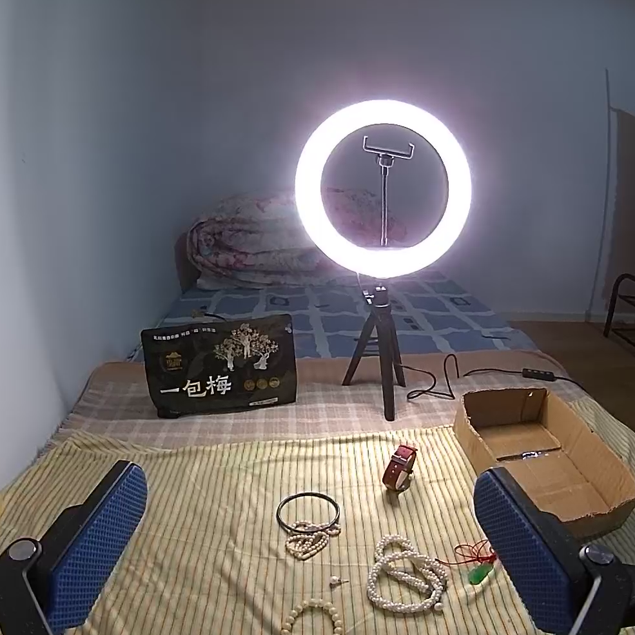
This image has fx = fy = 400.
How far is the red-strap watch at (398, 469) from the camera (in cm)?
46.8
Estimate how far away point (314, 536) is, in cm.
39.4
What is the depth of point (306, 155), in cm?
48.2
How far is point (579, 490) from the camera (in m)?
0.409
